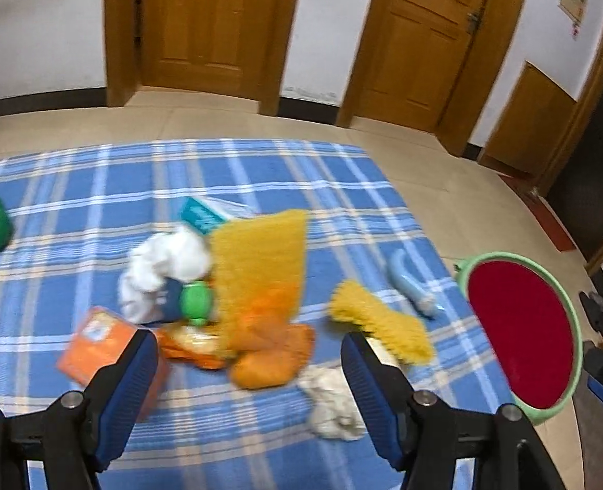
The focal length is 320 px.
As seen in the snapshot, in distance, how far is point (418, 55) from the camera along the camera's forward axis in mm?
1743

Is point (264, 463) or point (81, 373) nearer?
point (81, 373)

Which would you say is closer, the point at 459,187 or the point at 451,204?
the point at 451,204

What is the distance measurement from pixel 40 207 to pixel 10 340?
150mm

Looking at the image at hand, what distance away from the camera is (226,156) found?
1.184 ft

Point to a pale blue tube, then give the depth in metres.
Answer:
(411, 281), 0.269 metres

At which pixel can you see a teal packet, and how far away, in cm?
(199, 215), 19.8 cm

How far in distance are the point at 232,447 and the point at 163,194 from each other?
0.783ft

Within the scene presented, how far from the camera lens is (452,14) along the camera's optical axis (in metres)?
1.515

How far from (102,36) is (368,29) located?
141.4 centimetres

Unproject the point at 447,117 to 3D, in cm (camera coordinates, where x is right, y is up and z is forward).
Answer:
(110.7, 93.1, 206.5)

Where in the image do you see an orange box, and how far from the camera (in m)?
(101, 350), 0.133 m

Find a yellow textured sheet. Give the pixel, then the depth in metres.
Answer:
[261, 251], 0.181 metres

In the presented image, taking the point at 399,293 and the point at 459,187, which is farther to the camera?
the point at 459,187

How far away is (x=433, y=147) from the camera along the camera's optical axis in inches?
80.30

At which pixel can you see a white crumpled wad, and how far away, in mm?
(163, 266), 173 mm

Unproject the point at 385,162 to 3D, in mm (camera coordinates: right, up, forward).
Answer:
(463, 443, 1662)

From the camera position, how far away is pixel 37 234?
0.722ft

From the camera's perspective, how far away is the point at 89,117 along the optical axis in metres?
1.382

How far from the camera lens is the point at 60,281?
0.654 feet

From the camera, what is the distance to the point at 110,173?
0.973 feet

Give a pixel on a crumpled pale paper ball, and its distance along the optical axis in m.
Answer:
(330, 401), 0.172 m

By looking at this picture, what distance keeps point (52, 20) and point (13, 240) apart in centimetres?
178.3
